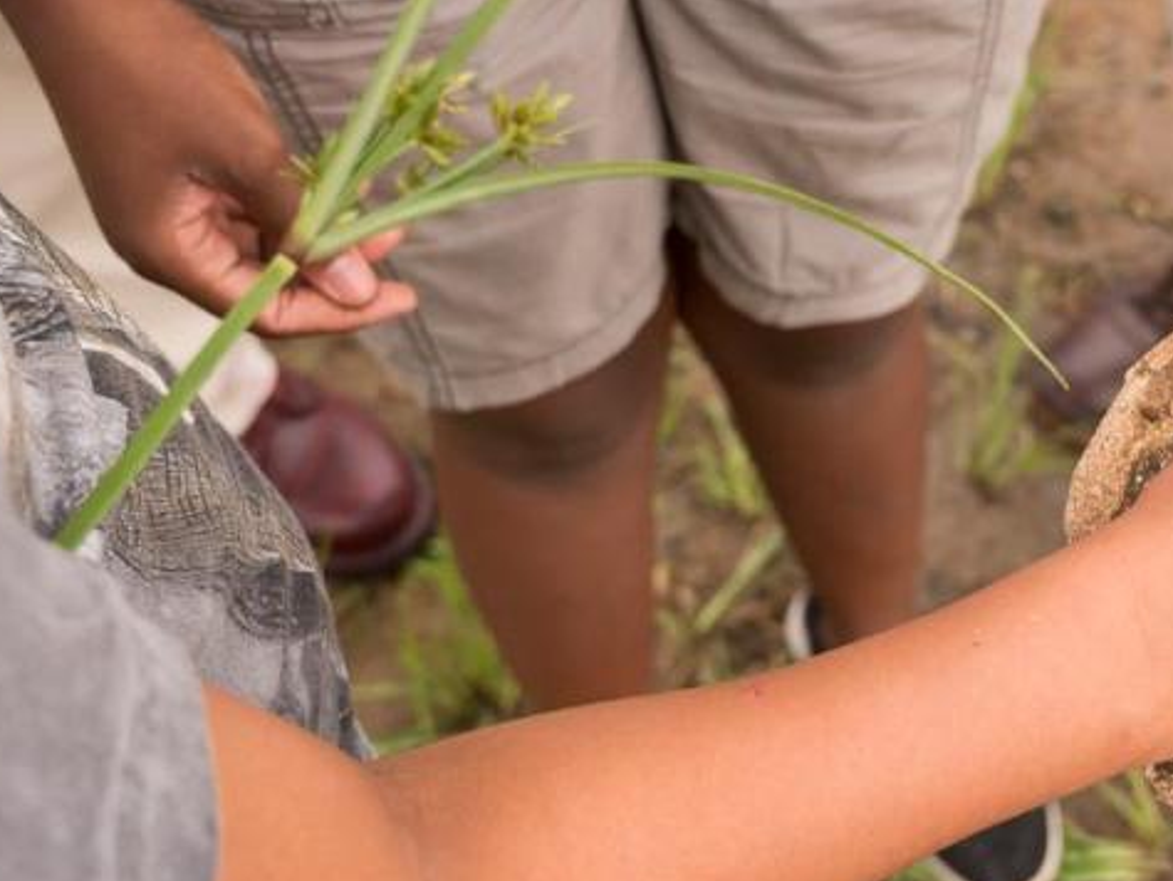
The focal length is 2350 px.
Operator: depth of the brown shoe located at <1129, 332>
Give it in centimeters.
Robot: Approximately 137.3 centimeters
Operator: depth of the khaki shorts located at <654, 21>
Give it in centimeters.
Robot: Approximately 85.0 centimeters
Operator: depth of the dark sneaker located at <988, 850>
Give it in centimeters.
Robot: Approximately 115.0 centimeters
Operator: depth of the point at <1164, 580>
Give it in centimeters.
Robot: Approximately 63.6 centimeters
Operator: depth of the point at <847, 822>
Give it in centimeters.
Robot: Approximately 59.5 centimeters
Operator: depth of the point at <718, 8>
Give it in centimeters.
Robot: Approximately 83.0 centimeters
